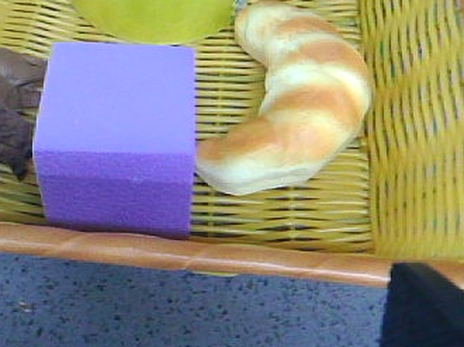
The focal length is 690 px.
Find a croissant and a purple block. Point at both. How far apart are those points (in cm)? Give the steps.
Croissant: pixel (312, 111), depth ≈ 30.3 cm
Purple block: pixel (116, 125), depth ≈ 26.1 cm
Gap across the image ≈ 8.2 cm
Depth gap = 30.3 - 26.1 = 4.2 cm
Total distance = √(gap across the image² + depth gap²) = √(8.2² + 4.2²) = 9.2 cm
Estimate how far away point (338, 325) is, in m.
0.291
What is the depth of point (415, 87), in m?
0.320
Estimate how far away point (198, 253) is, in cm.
22.8
